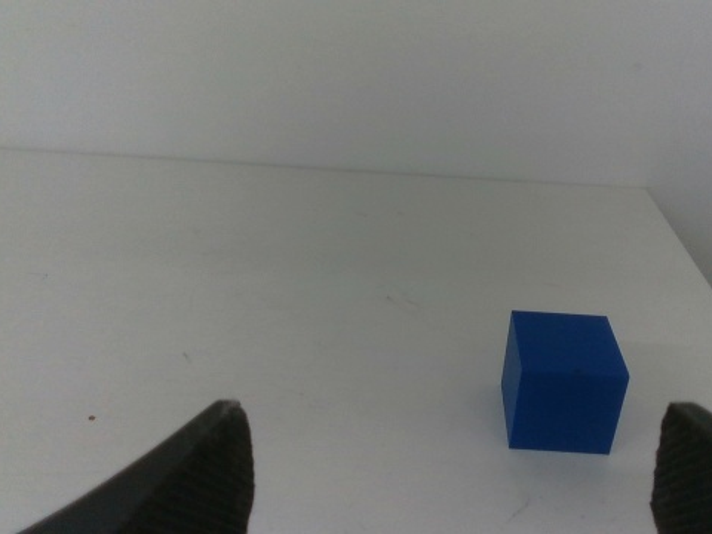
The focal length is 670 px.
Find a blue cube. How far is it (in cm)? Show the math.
Location: (565, 377)
Opposite edges: (560, 449), (569, 314)
Apparent size = sqrt((569 - 560)^2 + (449 - 314)^2) = 135 px
True size: about 6.9 cm
Distance from the camera = focal length * true size / apparent size = 670 * 6.9 / 135 = 34.2 cm
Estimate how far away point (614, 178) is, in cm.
65.6
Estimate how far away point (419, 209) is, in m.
0.58
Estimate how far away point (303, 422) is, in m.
0.35
